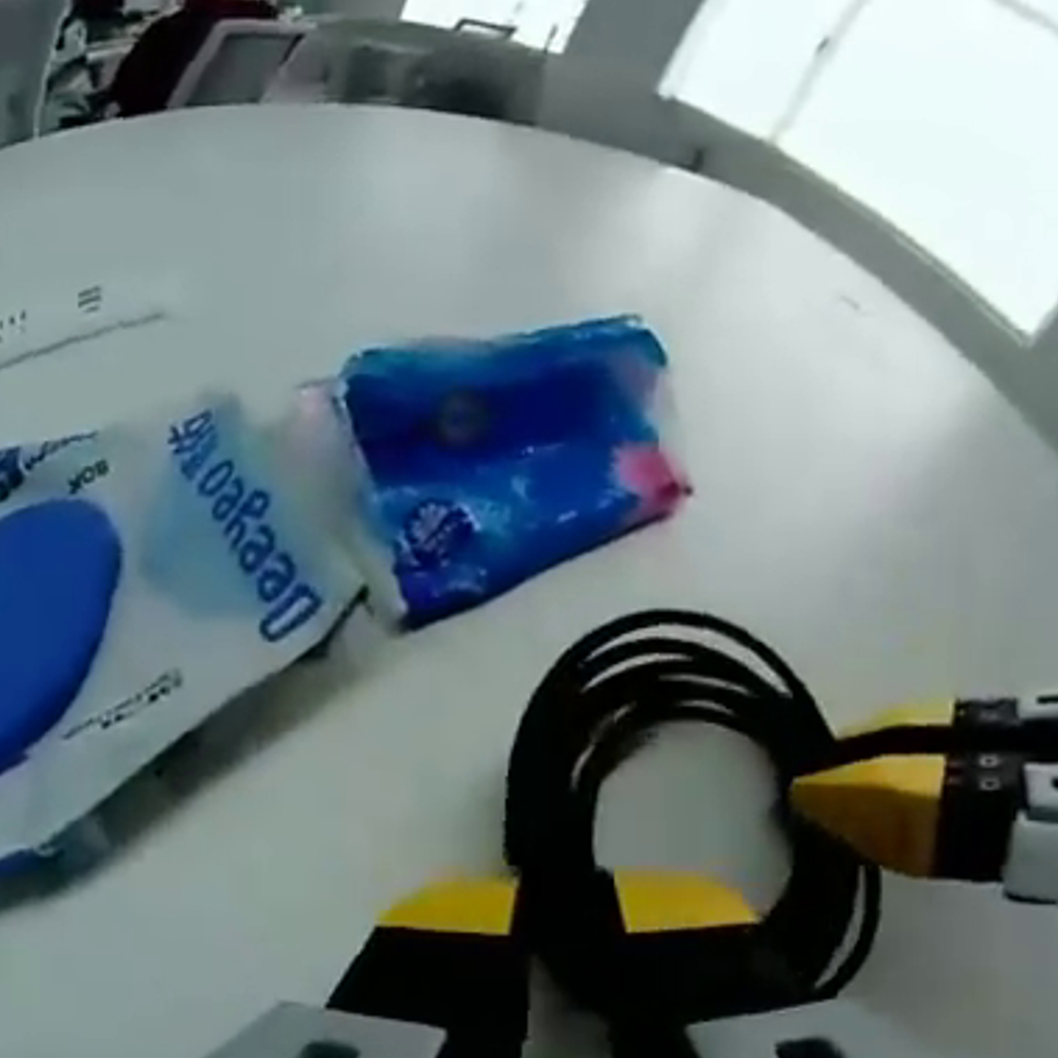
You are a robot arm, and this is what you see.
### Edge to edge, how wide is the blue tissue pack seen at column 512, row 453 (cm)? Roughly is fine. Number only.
7

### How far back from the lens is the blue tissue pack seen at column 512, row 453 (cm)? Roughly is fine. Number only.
19

